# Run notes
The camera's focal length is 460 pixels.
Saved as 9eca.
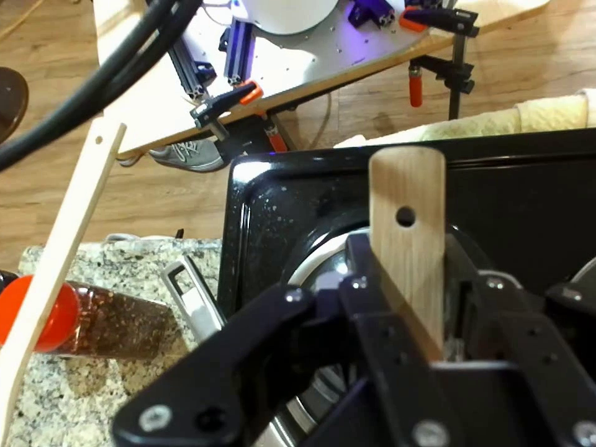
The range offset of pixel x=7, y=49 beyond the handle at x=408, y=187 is 1.777 meters.
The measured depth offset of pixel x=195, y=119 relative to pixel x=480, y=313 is 0.523 meters.
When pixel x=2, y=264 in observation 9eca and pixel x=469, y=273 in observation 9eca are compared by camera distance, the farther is pixel x=2, y=264 in observation 9eca.
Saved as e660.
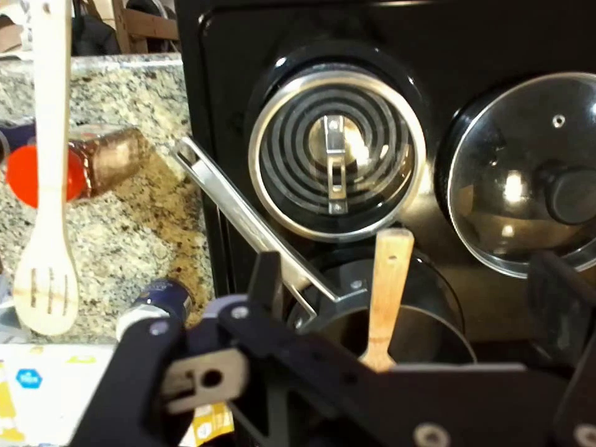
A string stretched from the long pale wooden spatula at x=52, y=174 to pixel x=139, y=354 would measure 0.341 meters.
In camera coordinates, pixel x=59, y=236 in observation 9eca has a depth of 0.344 meters.
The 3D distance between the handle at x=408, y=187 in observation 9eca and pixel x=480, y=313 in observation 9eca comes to 0.050 meters.
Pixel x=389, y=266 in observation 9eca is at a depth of 0.155 meters.
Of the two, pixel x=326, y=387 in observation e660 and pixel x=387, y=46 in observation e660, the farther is pixel x=387, y=46 in observation e660.
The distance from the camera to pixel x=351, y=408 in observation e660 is 0.077 meters.
